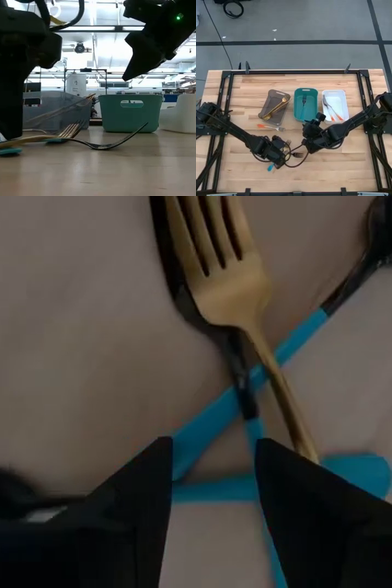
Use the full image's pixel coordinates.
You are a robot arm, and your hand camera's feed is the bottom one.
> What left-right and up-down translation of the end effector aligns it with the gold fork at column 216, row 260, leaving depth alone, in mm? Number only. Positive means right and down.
(-1, -57)
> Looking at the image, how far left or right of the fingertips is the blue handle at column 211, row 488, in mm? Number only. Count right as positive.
-2
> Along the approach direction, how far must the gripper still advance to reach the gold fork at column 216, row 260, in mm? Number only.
18
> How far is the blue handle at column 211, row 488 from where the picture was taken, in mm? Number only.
114
